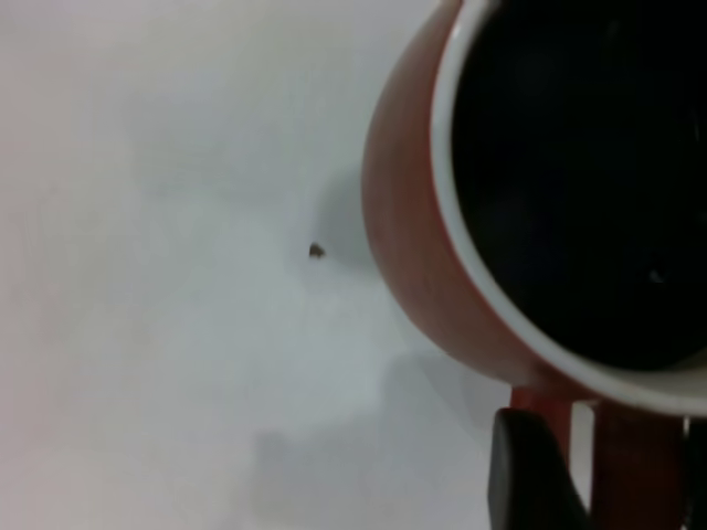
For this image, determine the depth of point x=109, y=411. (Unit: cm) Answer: ~19.5 centimeters
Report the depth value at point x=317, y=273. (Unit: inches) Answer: ~7.8 inches
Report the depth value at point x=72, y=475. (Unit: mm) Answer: ~195 millimeters
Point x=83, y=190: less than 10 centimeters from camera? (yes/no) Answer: no
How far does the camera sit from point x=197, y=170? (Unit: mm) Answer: ~197 millimeters
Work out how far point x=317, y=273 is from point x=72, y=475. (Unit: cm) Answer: ~9.1 centimeters
